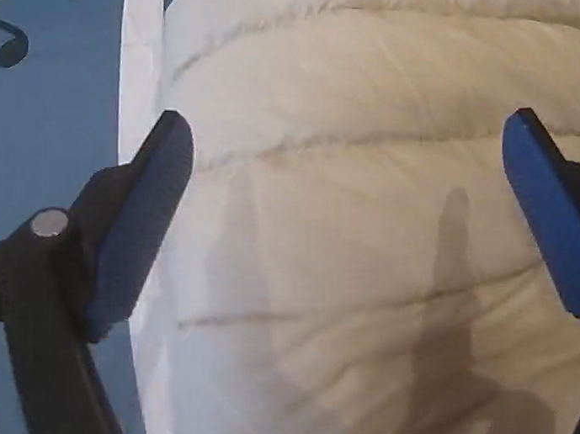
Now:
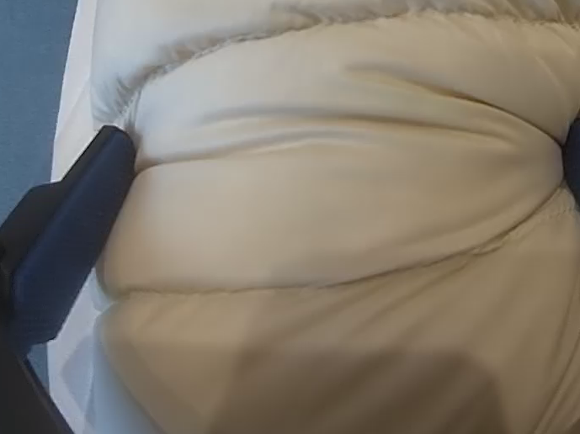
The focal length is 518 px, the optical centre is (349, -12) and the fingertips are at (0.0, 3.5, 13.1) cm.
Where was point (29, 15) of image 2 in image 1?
[85, 75]
